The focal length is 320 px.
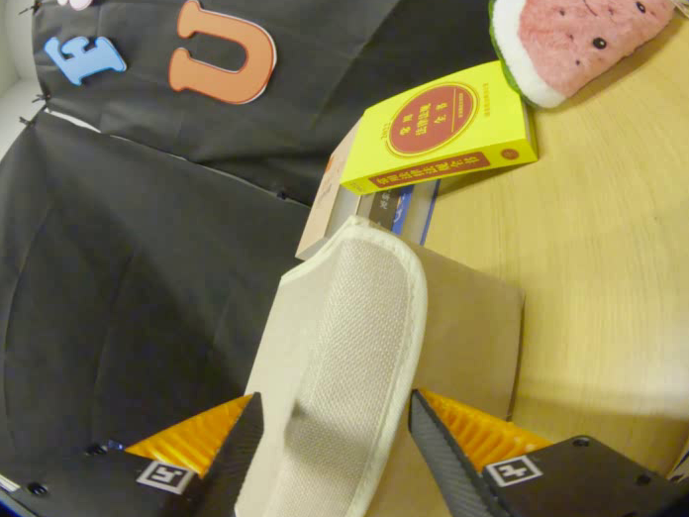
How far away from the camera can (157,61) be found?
1.928ft

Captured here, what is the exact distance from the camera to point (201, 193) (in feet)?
3.106

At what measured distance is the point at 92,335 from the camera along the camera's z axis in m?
0.767

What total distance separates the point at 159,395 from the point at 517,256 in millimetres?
1061

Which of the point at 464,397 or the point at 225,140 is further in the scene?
the point at 225,140

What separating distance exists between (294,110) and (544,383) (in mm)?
803

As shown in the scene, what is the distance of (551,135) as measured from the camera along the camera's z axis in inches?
10.25

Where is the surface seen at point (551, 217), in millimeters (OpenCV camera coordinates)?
(186, -42, 241)

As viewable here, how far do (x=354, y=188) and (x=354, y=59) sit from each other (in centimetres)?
37.8

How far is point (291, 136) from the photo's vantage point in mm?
803

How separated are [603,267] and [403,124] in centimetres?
33.0

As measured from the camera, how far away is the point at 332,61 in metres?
0.561

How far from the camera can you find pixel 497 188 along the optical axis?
323 millimetres

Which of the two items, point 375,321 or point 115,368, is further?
point 115,368

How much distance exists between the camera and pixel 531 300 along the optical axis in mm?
234

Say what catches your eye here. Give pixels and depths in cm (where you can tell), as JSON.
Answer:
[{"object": "wooden table", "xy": [619, 229]}, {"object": "beige slipper", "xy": [332, 377], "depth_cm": 12.2}]

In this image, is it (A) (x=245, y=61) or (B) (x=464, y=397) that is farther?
(A) (x=245, y=61)

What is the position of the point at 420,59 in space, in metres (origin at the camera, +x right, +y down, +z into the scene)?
(0.154, -0.456, 0.507)
